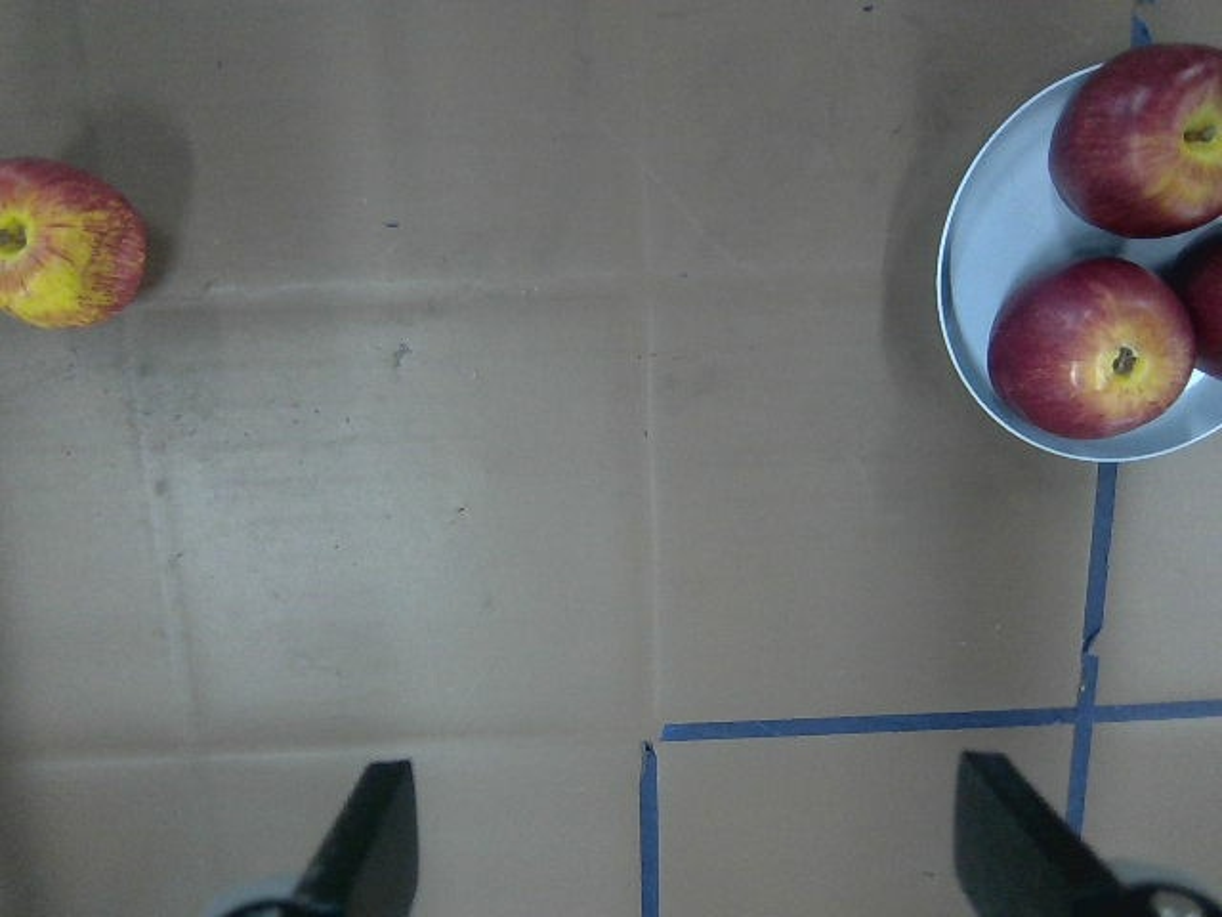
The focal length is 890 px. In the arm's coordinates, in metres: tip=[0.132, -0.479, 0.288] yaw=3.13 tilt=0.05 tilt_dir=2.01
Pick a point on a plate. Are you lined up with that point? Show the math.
Plate: pixel (1012, 230)
Where the gripper would land: (630, 491)
Offset right in the image ~ 0.184 m
Offset up in the image ~ 0.122 m
Image right, in the arm's axes = (cos(yaw), sin(yaw)) = (cos(3.13), sin(3.13)) = (-1.000, 0.012)
Image up, in the arm's axes = (-sin(yaw), cos(yaw)) = (-0.012, -1.000)
Move = offset right * image right + offset up * image up = 0.184 * (-1.000, 0.012) + 0.122 * (-0.012, -1.000) = (-0.185, -0.120) m
New position = tip + move = (0.132, -0.479) + (-0.185, -0.120) = (-0.053, -0.599) m
Distance to move = sqrt((-0.185)**2 + (-0.120)**2) = 0.221 m
Lined up (within 0.02 m)? 0.221 >= 0.02, so no
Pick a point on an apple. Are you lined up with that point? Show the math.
Apple: pixel (73, 239)
Where the gripper would land: (630, 491)
Offset right in the image ~ -0.227 m
Offset up in the image ~ 0.122 m
Image right, in the arm's axes = (cos(yaw), sin(yaw)) = (cos(3.13), sin(3.13)) = (-1.000, 0.012)
Image up, in the arm's axes = (-sin(yaw), cos(yaw)) = (-0.012, -1.000)
Move = offset right * image right + offset up * image up = -0.227 * (-1.000, 0.012) + 0.122 * (-0.012, -1.000) = (0.226, -0.125) m
New position = tip + move = (0.132, -0.479) + (0.226, -0.125) = (0.358, -0.604) m
Distance to move = sqrt(0.226**2 + (-0.125)**2) = 0.258 m
Lined up (within 0.02 m)? 0.258 >= 0.02, so no
